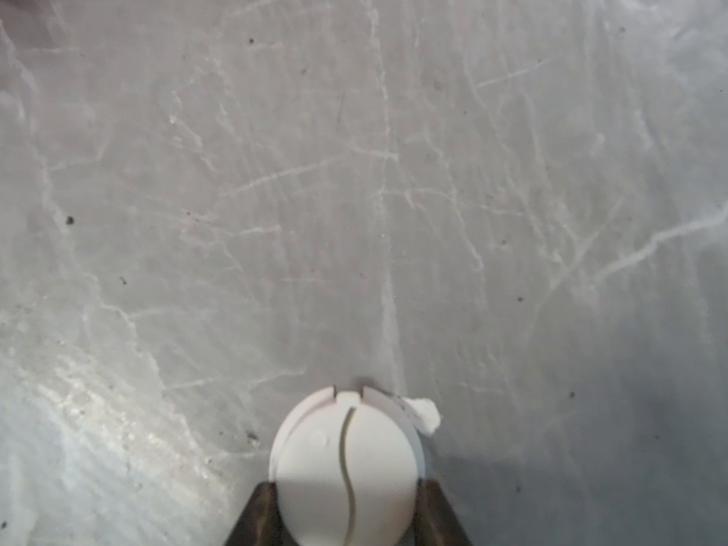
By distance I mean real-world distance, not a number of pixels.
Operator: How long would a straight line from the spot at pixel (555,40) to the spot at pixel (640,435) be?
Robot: 9.5 cm.
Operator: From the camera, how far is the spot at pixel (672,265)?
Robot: 11.0 cm.
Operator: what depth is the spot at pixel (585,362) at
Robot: 10.7 cm.
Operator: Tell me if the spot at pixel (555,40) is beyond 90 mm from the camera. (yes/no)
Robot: Yes.
